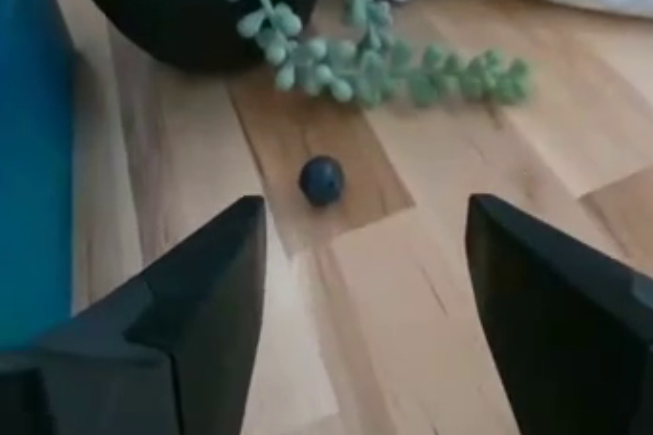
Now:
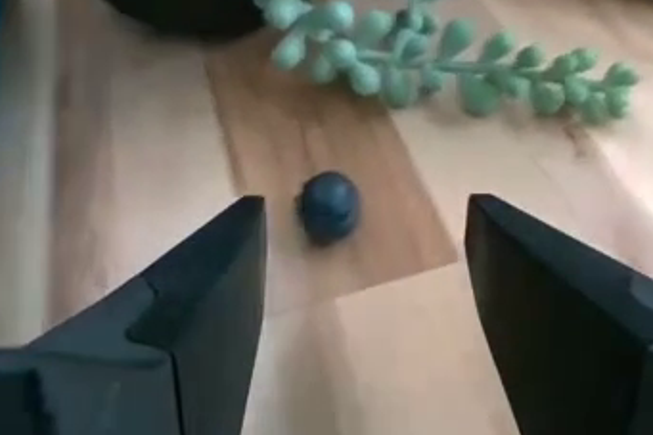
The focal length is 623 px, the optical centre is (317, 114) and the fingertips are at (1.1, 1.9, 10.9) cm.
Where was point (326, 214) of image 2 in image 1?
[319, 186]
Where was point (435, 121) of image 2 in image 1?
[394, 113]
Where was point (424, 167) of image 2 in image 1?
[387, 145]
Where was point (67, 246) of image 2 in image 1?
[150, 230]
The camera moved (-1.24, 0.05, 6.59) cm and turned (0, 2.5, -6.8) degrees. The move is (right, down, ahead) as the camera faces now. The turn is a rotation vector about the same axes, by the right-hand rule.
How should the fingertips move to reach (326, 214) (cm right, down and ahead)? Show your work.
Match in image 1: (319, 186)
Lens distortion: small
Corrected for the turn = (319, 186) rotated by (0, -2.5, 6.8) degrees = (283, 184)
Parallax in x = 283 - 326 = -43 px
Pixels from centre = 283 - 317 = -34 px
Depth = (focal length × move right - pixels from centre × move ahead) / parallax = (623 × (-1.24) - (-34) × 6.59) / (-43) = (-772.52 - (-224.06)) / (-43) = -548.46 / (-43) = 12.8 cm
Right of the camera = (x - centre x) × depth / focal length = (326 - 317) × 12.8 / 623 = 0.2 cm
Down from the camera = (y - centre y) × depth / focal length = (214 - 114) × 12.8 / 623 = 2.1 cm
From the fingertips = (right, down, depth) - fingertips = (0.2, 2.1, 12.8) - (1.1, 1.9, 10.9) = (-0.9, 0.2, 1.9) cm
Between the fingers? no
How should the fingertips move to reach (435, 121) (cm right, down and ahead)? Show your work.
Match in image 1: (394, 113)
Lens distortion: small
Corrected for the turn = (394, 113) rotated by (0, -2.5, 6.8) degrees = (366, 120)
Parallax in x = 366 - 435 = -69 px
Pixels from centre = 366 - 317 = 49 px
Depth = (focal length × move right - pixels from centre × move ahead) / parallax = (623 × (-1.24) - 49 × 6.59) / (-69) = (-772.52 - 322.91) / (-69) = -1095.43 / (-69) = 15.9 cm
Right of the camera = (x - centre x) × depth / focal length = (435 - 317) × 15.9 / 623 = 3.0 cm
Down from the camera = (y - centre y) × depth / focal length = (121 - 114) × 15.9 / 623 = 0.2 cm
From the fingertips = (right, down, depth) - fingertips = (3.0, 0.2, 15.9) - (1.1, 1.9, 10.9) = (1.9, -1.7, 5.0) cm
Between the fingers? no
